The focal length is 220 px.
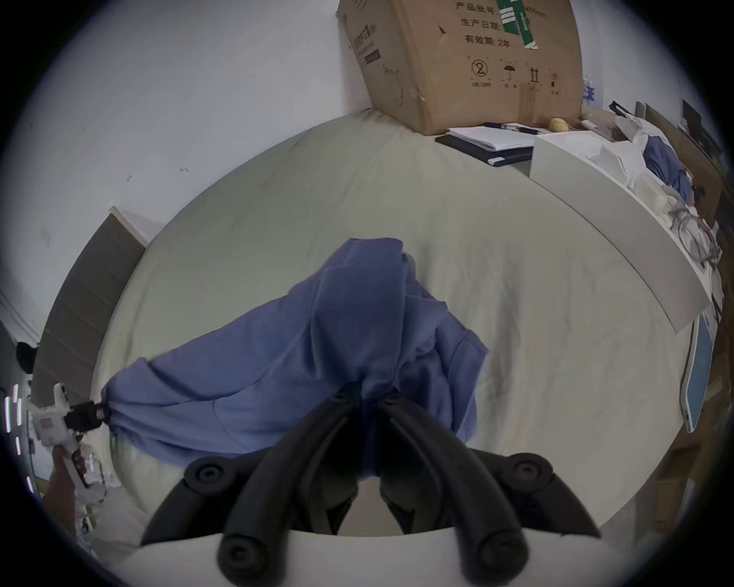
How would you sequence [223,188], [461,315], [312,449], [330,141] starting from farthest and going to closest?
[223,188]
[330,141]
[461,315]
[312,449]

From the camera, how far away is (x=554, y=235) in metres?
0.16

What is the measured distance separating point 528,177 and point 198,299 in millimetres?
507

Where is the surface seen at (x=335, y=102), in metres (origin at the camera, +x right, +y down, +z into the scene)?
(-0.137, -0.828, 0.695)

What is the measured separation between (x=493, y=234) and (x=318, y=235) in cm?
19.4

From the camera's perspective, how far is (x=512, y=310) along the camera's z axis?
14.0 cm

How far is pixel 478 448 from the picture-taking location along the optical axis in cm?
9.9

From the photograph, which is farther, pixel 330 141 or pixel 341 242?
pixel 330 141

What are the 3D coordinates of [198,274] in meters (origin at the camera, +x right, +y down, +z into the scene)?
(-0.295, -0.035, 0.308)

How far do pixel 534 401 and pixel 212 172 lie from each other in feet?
4.25

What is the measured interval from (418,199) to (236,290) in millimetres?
251

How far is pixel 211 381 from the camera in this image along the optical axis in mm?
145

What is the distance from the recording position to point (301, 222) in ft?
0.92

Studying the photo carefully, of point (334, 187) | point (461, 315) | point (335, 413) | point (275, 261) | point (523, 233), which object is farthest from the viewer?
point (334, 187)

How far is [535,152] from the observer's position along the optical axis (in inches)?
7.28

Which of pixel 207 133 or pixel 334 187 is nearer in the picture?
pixel 334 187

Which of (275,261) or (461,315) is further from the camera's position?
(275,261)

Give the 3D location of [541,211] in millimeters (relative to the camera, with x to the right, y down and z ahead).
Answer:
(198, -94, 182)

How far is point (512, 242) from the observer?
0.17 meters

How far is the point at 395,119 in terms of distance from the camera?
0.49 m

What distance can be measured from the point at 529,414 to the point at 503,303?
8.4 centimetres

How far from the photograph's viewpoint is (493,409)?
110 millimetres

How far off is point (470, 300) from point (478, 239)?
0.224 ft
